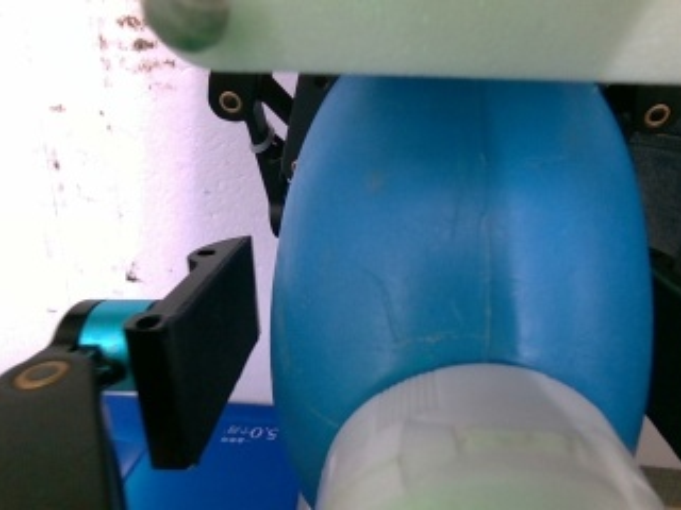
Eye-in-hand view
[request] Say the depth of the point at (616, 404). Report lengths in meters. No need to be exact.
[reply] 0.06
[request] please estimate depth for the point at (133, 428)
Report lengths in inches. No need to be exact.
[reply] 11
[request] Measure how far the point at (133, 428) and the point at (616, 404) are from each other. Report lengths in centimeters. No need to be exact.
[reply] 29
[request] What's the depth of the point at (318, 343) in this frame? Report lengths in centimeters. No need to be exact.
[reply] 8
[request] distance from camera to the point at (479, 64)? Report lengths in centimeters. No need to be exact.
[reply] 5
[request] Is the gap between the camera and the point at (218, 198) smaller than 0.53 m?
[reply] Yep
